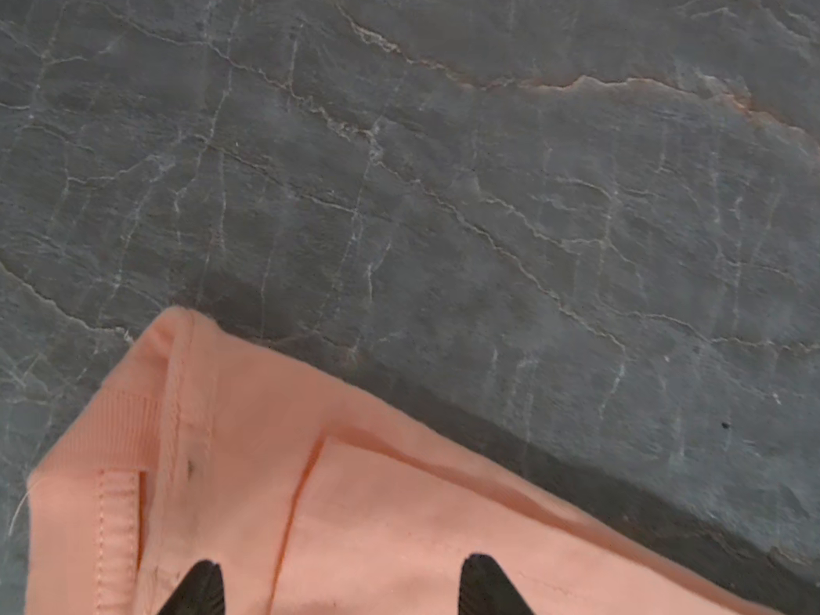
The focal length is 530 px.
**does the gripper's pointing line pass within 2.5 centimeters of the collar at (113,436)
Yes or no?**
no

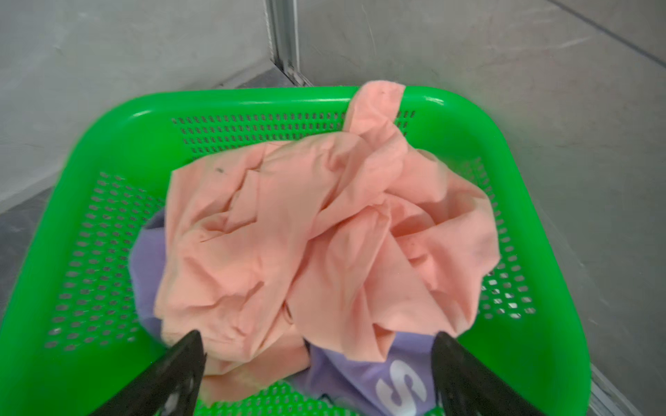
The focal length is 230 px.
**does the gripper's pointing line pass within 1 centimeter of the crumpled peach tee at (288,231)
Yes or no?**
no

